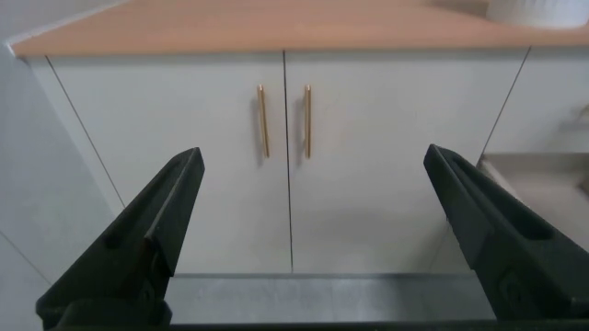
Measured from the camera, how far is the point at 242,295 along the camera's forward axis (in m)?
0.909

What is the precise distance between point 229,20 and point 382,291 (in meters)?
0.824

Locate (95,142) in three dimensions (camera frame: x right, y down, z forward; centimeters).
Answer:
(-36.2, -4.7, 54.9)

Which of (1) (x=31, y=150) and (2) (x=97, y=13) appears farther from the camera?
(2) (x=97, y=13)

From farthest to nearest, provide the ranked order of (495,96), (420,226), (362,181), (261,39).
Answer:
1. (420,226)
2. (362,181)
3. (495,96)
4. (261,39)

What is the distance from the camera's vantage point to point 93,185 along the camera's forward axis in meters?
0.606

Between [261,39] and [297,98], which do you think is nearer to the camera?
[261,39]

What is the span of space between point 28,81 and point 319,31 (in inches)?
17.84

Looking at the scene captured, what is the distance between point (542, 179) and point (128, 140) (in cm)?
92.0

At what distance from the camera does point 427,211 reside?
2.192 feet

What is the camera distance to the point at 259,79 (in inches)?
18.57

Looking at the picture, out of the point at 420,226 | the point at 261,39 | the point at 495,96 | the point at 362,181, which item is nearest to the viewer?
the point at 261,39

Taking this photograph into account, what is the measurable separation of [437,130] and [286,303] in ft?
2.131

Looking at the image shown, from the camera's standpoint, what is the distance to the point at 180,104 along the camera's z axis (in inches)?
19.64

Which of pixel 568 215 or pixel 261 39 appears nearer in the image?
pixel 261 39

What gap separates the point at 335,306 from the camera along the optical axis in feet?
2.879

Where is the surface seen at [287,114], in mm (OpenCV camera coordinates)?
(-10, -92, 514)

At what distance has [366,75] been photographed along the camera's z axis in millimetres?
467

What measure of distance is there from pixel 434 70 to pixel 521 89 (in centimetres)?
15.4

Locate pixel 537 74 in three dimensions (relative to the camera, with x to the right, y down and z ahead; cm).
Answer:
(38.2, -14.8, 46.7)

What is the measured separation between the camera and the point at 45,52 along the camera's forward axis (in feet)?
1.444

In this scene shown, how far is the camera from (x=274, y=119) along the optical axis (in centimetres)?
52.0

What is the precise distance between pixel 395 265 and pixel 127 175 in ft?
2.243
